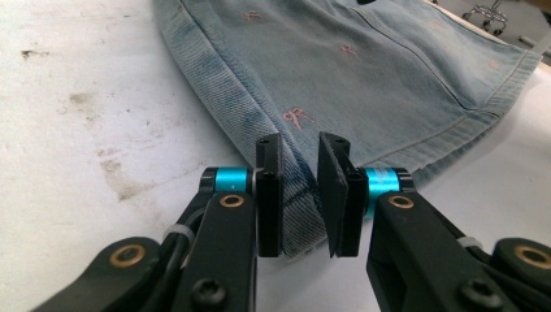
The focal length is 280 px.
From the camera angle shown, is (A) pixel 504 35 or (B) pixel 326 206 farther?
(A) pixel 504 35

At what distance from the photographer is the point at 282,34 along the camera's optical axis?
225 mm

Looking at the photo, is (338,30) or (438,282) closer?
(438,282)

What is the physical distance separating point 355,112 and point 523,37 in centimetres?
358.0

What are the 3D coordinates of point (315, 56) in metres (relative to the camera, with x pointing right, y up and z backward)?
(0.030, 0.076, -0.215)

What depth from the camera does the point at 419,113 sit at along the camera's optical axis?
0.667 ft

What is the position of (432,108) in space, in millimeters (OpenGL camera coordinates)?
(118, 36, -212)

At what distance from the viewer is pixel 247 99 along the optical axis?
144 millimetres

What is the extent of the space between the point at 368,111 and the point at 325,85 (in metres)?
0.035

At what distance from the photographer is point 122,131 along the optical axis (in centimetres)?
14.2

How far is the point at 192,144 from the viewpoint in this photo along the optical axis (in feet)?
0.480

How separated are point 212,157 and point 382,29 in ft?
0.687

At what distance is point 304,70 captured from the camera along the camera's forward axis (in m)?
0.202

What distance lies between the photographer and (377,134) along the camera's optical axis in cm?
17.8

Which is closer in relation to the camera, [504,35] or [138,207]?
[138,207]

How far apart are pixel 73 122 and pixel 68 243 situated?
6.5 cm

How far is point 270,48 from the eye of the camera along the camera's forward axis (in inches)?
8.23
